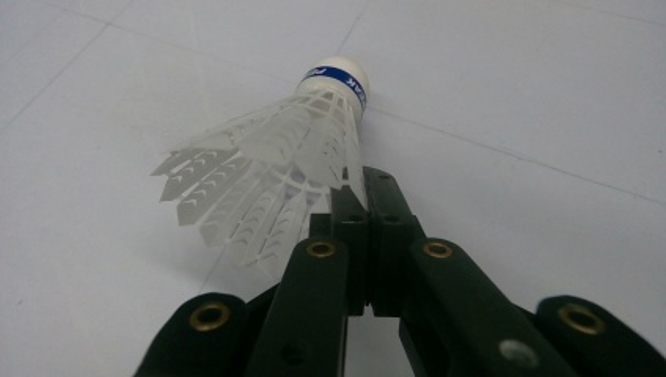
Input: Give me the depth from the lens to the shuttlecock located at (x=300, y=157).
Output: Depth: 8.8 centimeters.
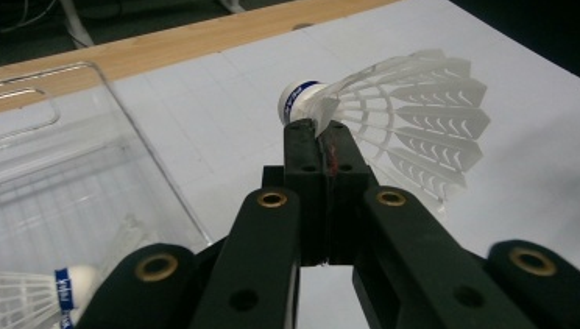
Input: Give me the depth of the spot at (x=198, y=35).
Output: Depth: 44.2 centimeters.
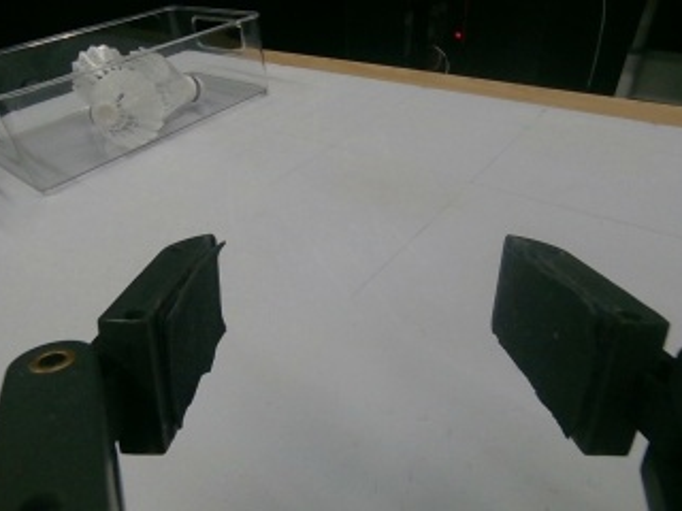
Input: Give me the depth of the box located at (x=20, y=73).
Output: Depth: 41.0 centimeters.
